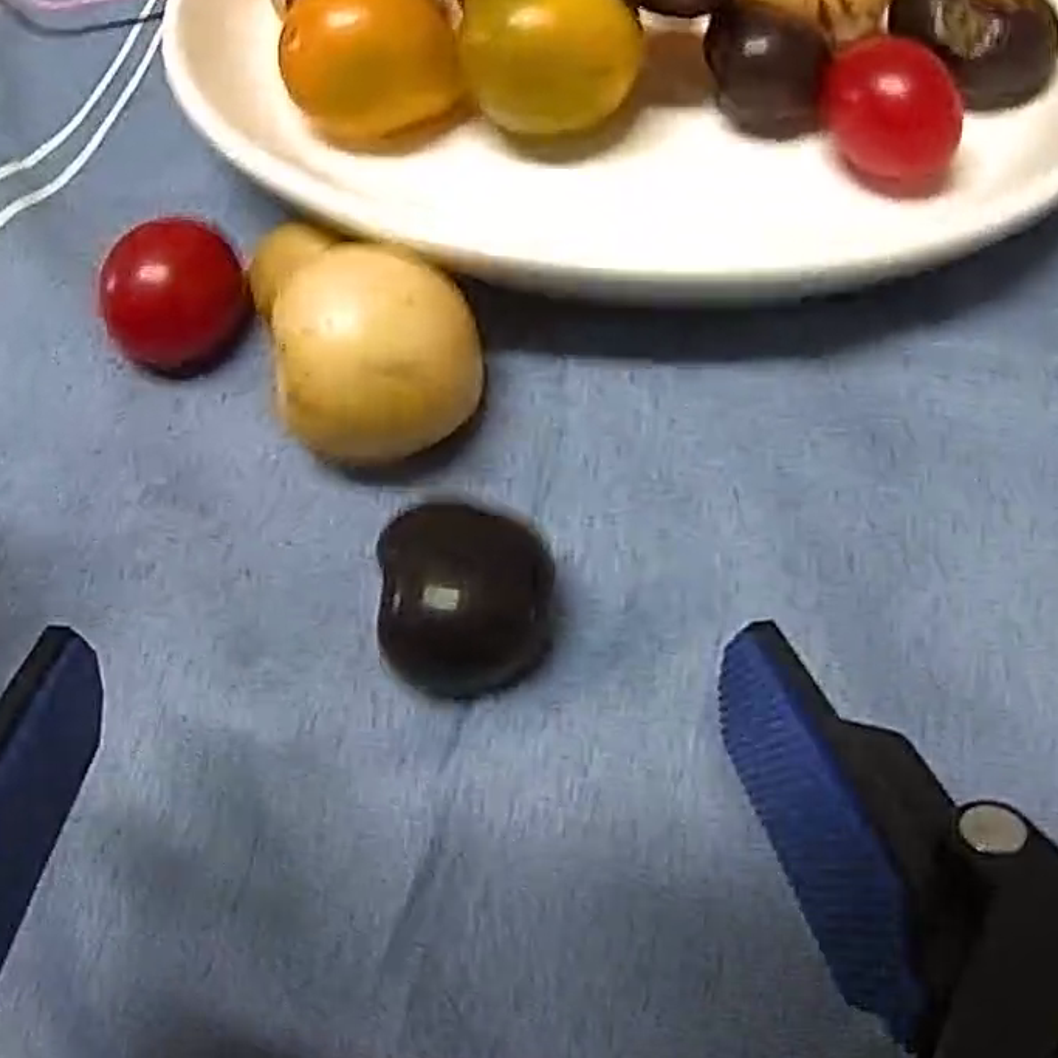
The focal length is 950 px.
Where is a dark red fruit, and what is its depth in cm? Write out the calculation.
Position in the image: (175, 295)
Endpoints: (148, 222), (196, 367)
Size in pixels = √((196 − 148)² + (367 − 222)²) = 153 px
Physical size ≈ 3.2 cm
Depth = focal length × physical size ÷ size in pixels = 950 × 3.2 ÷ 153 = 19.9 cm
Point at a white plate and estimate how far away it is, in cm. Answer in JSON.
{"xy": [682, 211], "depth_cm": 19.2}
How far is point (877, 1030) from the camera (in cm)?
10.0
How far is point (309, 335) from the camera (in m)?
0.156
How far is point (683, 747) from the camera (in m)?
0.132
